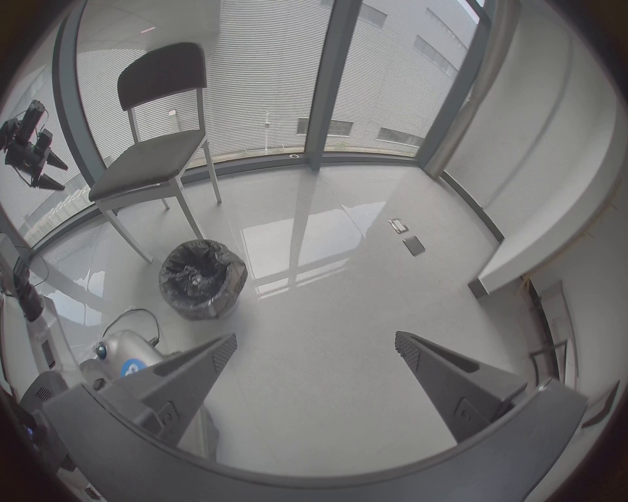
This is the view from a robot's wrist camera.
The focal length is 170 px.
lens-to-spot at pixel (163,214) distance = 76.8 centimetres
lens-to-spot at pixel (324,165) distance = 130.5 centimetres
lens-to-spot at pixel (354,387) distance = 52.2 centimetres
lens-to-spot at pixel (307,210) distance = 97.5 centimetres
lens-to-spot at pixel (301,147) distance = 119.4 centimetres
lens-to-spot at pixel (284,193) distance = 102.0 centimetres
